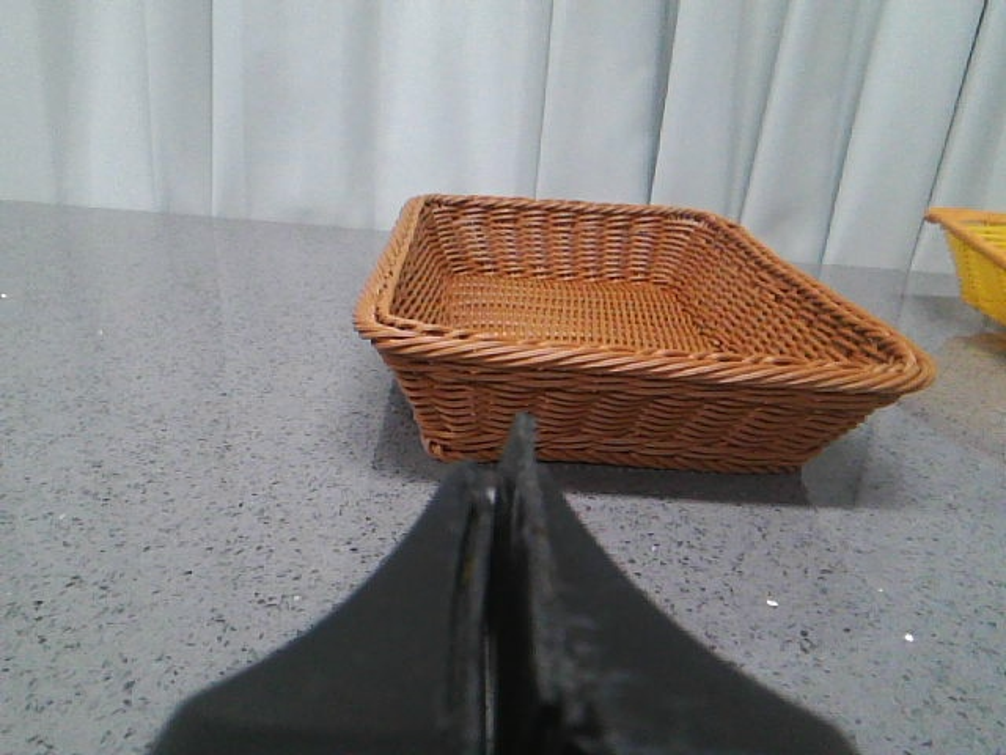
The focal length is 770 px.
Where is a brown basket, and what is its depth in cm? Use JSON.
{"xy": [703, 326], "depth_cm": 51.3}
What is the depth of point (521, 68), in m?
0.721
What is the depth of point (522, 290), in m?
0.574
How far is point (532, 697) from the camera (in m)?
0.064
